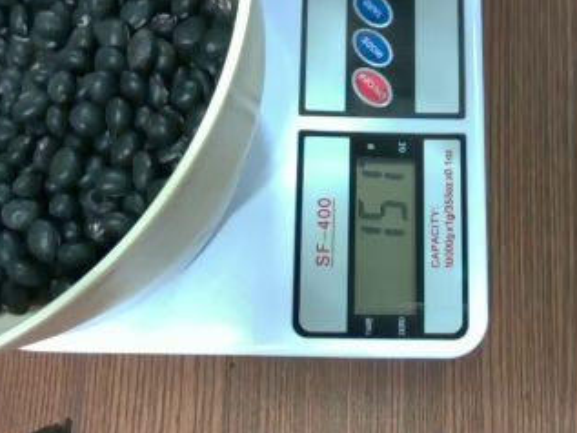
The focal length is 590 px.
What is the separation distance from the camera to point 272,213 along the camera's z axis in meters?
0.20

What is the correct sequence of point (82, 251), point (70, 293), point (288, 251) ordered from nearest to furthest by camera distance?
1. point (70, 293)
2. point (82, 251)
3. point (288, 251)

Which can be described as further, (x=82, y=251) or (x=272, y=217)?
(x=272, y=217)

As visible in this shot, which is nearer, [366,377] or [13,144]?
[13,144]

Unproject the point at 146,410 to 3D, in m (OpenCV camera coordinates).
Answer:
(-0.050, 0.069, 0.215)

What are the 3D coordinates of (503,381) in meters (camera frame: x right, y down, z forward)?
(0.073, 0.056, 0.189)

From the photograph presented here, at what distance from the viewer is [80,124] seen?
0.17 metres

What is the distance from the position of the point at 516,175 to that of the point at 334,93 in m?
0.07

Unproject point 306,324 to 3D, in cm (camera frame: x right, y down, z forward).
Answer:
(0.6, 3.4, 18.7)

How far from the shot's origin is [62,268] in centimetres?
17.3

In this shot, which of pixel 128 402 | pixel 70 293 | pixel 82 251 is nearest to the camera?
pixel 70 293

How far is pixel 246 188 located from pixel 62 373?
0.10m

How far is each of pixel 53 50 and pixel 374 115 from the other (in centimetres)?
9.8

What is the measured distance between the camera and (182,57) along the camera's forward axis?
0.17m

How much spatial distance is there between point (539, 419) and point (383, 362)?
0.06m

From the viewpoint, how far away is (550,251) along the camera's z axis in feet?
0.64

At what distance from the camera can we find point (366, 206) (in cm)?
19.2

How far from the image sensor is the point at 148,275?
138mm

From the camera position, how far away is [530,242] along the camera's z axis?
0.20 meters

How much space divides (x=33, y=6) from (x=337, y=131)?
9.8cm

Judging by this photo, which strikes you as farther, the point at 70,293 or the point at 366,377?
the point at 366,377

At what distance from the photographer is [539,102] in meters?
0.21

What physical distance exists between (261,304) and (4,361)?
0.11 m
